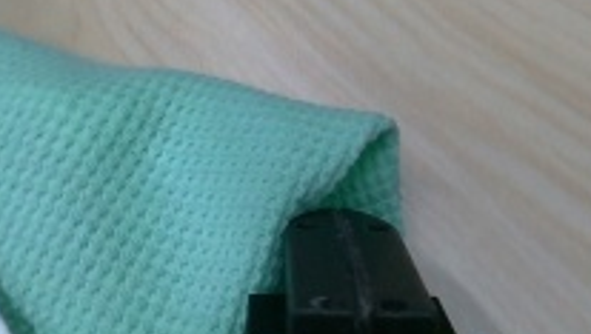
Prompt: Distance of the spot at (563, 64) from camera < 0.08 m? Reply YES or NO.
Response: NO

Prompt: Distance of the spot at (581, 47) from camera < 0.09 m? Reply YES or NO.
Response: NO

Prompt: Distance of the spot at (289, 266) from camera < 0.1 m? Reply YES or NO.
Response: YES

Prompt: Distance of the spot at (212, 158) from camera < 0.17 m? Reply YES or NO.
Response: YES

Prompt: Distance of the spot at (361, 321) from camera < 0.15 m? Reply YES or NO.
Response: YES

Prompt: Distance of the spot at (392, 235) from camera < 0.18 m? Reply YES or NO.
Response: YES

